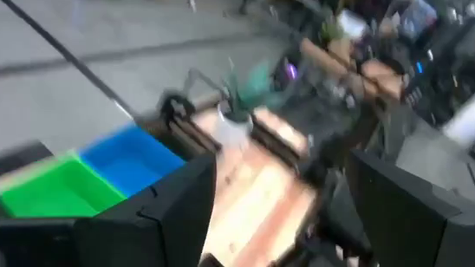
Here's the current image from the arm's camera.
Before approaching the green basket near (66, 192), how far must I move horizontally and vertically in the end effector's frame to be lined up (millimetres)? 288 to the left; 192 down
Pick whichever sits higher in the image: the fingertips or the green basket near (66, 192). the fingertips
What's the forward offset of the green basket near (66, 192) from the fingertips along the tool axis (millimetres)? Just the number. 246
